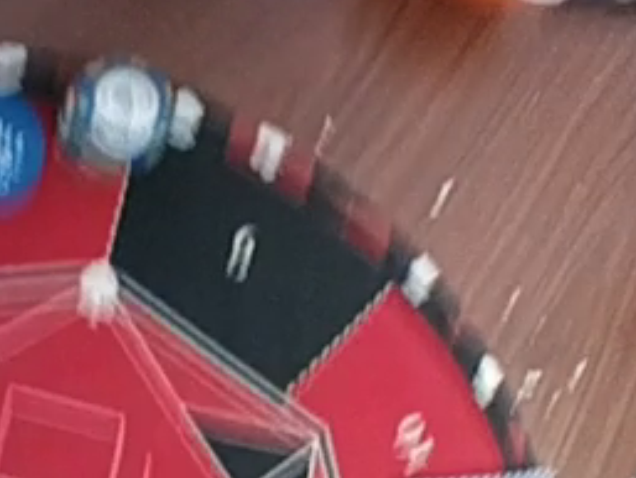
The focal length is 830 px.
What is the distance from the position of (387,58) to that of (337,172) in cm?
8.5

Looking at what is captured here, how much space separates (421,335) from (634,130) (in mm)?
242

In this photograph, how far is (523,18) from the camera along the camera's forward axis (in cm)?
51.7

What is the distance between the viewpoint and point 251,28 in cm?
41.7

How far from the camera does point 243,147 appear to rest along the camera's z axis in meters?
0.384

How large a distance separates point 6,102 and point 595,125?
0.352m

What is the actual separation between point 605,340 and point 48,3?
0.338 m

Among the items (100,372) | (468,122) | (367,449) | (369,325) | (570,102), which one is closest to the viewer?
(100,372)

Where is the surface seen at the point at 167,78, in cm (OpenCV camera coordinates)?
(-7.1, -7.6, 38.4)

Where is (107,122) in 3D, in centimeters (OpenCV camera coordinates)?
(-8.3, -4.6, 31.9)

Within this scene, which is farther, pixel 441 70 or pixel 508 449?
pixel 441 70

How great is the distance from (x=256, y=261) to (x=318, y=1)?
0.163m

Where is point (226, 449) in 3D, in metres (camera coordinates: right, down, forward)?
(-0.035, 0.084, 0.325)

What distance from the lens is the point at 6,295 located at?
0.309 meters

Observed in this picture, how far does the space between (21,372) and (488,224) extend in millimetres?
249

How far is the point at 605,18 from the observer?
557mm

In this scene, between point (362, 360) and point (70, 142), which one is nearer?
point (70, 142)

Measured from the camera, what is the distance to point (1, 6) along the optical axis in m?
0.360

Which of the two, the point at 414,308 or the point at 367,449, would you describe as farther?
the point at 414,308

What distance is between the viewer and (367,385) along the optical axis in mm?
363

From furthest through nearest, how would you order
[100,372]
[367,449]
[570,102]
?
[570,102]
[367,449]
[100,372]

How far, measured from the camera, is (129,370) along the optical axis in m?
0.320

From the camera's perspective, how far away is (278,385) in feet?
1.134
